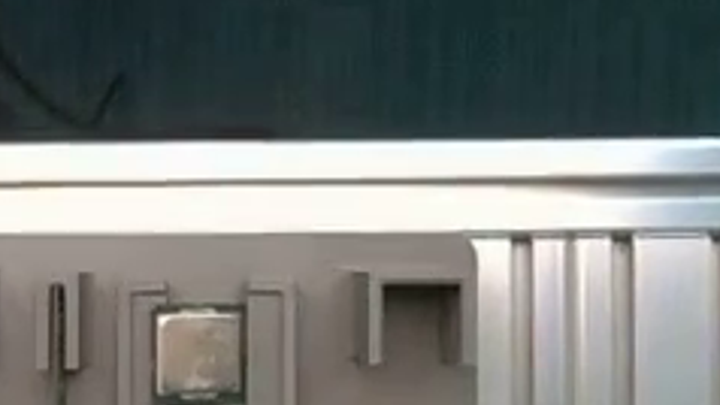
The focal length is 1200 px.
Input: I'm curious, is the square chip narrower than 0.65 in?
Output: no
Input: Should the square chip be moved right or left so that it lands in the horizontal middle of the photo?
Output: right
